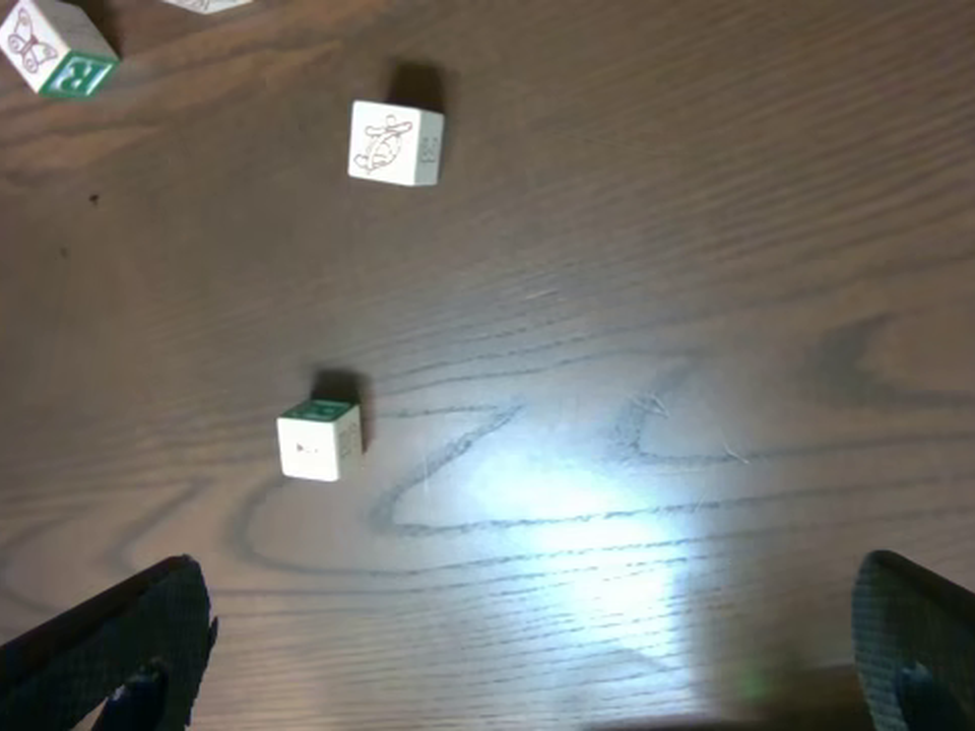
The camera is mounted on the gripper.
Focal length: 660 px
| breadth of the white block @ [319, 433] | 39 millimeters. |
